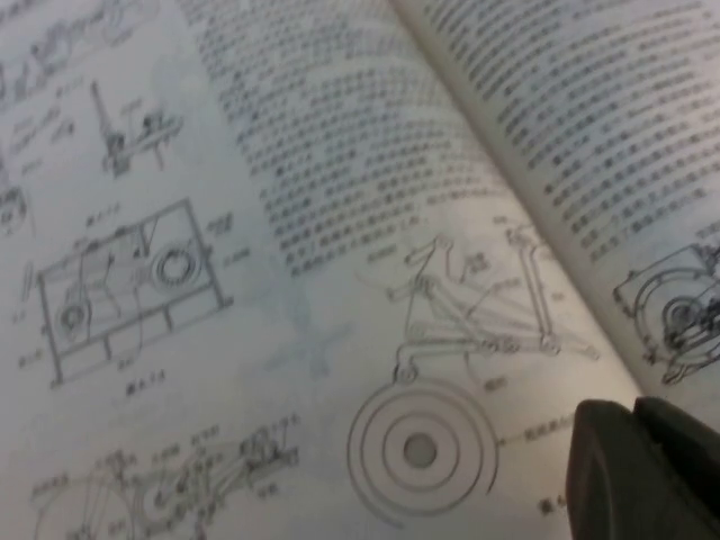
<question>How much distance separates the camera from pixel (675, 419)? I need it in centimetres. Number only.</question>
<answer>10.2</answer>
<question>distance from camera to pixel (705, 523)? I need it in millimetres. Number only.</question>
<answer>74</answer>
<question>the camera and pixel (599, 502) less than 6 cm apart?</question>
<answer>no</answer>
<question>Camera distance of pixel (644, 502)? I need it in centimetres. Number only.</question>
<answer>7.9</answer>
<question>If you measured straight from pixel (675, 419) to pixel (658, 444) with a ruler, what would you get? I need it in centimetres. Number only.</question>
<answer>1.0</answer>
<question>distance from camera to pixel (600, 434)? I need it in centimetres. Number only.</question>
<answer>9.7</answer>
